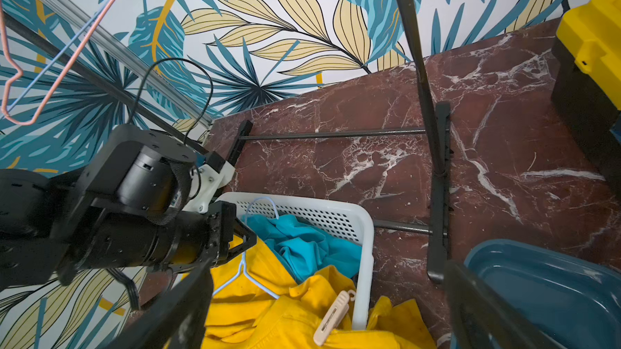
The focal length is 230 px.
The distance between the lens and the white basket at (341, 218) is 37 centimetres.
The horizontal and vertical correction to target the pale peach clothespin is 1 centimetre to the right and 20 centimetres down.
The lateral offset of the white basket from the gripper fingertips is 2 centimetres to the right.
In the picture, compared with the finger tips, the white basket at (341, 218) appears higher.
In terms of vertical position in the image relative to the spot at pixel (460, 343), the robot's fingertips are further up.
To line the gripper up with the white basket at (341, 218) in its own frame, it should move 2 centimetres to the right and 18 centimetres down.
